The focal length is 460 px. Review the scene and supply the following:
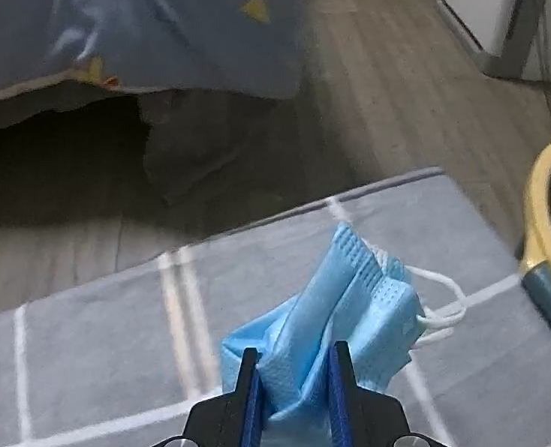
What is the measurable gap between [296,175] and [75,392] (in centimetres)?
49.3

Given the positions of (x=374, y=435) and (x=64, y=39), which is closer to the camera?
(x=374, y=435)

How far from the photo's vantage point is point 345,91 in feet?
2.73

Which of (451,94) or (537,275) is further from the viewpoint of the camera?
(451,94)

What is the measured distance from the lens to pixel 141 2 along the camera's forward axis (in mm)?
448

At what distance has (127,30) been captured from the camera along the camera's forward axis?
459 millimetres

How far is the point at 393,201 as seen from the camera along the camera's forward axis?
0.35m

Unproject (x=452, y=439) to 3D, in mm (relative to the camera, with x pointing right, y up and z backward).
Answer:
(102, -125, -234)

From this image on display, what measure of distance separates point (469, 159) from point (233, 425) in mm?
726

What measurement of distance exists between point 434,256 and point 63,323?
10.40 inches

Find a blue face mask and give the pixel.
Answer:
[342, 301]

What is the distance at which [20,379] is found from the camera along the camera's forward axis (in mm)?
264

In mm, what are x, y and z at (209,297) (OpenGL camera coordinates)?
(-44, -49, -302)

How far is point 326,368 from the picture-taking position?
0.368 feet

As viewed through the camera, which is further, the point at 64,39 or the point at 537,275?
the point at 64,39

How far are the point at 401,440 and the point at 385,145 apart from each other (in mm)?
699

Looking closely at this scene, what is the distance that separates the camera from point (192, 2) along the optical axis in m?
0.46

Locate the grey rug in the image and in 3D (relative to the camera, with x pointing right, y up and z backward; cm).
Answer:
(86, 374), at (-12.3, -9.5, -26.8)

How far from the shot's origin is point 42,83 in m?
0.53
